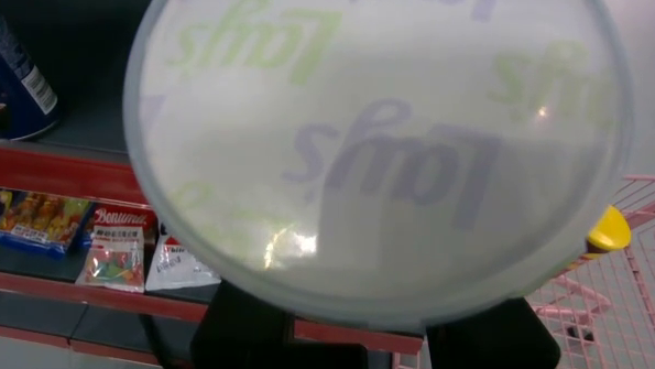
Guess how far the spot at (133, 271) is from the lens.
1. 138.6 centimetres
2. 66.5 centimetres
2
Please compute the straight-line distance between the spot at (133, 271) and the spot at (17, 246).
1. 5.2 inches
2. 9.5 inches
2
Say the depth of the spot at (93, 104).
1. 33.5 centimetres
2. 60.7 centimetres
1
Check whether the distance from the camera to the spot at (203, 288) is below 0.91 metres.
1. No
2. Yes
2
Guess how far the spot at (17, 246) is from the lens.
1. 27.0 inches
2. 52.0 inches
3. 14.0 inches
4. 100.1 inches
1
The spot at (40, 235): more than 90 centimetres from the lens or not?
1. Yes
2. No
2
